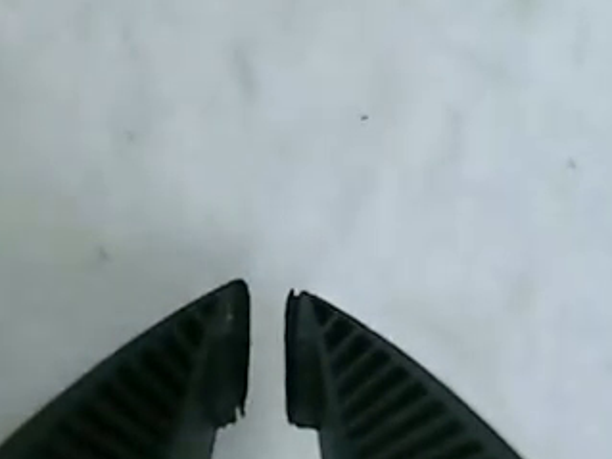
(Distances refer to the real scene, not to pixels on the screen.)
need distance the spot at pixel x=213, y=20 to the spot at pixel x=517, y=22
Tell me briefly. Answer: 6.5cm
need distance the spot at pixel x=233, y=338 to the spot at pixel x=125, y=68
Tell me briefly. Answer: 7.3cm
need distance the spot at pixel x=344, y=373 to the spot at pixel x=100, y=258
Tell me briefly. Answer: 7.3cm
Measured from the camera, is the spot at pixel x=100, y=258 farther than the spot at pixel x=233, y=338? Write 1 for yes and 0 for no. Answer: 1
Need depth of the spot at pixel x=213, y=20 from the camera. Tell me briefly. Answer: Around 18.1cm.
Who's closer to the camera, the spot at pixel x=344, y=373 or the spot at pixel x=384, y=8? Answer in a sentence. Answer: The spot at pixel x=344, y=373 sits closer.
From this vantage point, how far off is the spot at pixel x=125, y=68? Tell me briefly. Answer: Looks like 17.7cm.
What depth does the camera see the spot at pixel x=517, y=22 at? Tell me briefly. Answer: Around 18.7cm.
